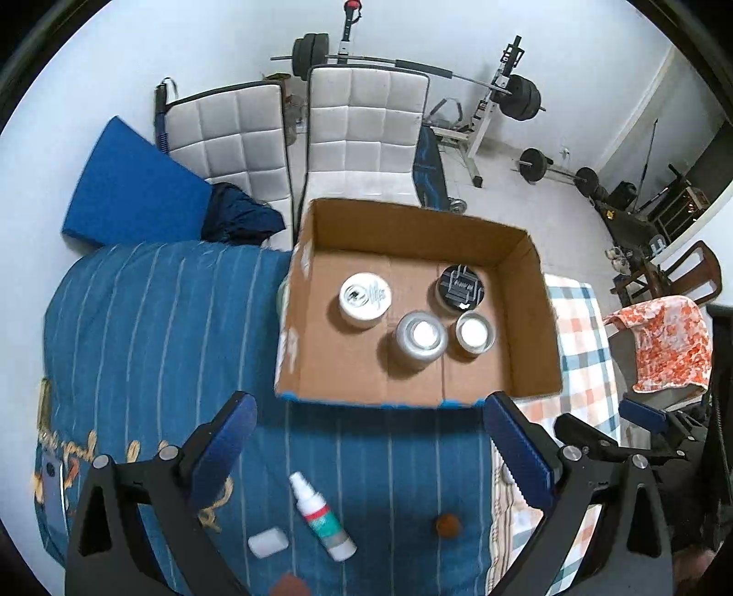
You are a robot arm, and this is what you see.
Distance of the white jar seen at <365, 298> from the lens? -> The photo places the white jar seen at <365, 298> at a depth of 371 mm.
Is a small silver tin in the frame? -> yes
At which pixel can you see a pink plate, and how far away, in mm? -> I can't see the pink plate here.
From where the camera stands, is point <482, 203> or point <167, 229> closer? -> In the comparison between point <482, 203> and point <167, 229>, the closer to the camera is point <167, 229>.
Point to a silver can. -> <420, 337>
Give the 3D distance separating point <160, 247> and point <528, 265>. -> A straight line from point <160, 247> to point <528, 265> would be 611 mm long.
